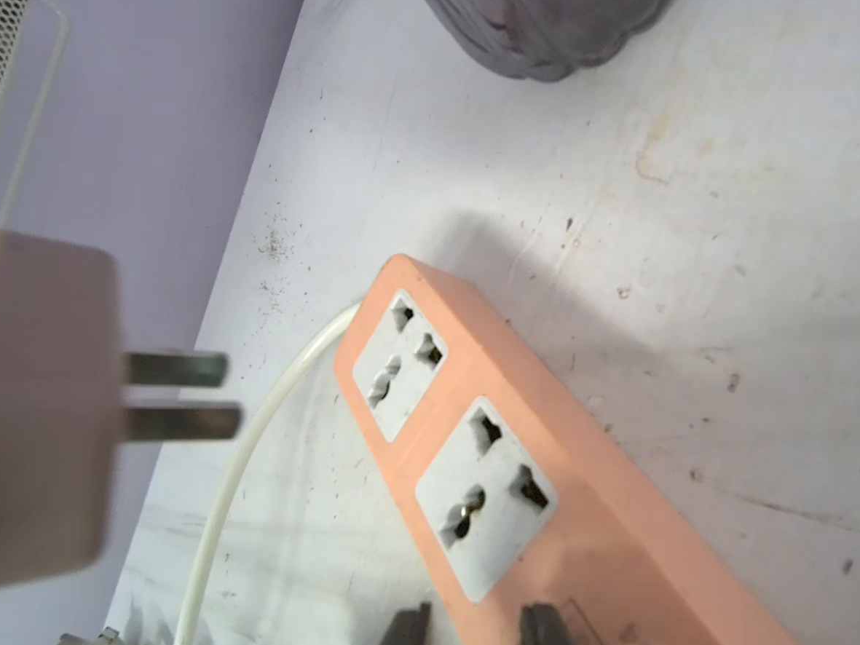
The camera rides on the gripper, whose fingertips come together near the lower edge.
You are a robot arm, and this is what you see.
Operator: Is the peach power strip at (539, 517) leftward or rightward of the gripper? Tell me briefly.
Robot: Right, judging by the image.
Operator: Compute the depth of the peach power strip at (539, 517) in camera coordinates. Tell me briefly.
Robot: It's 0.105 m away.
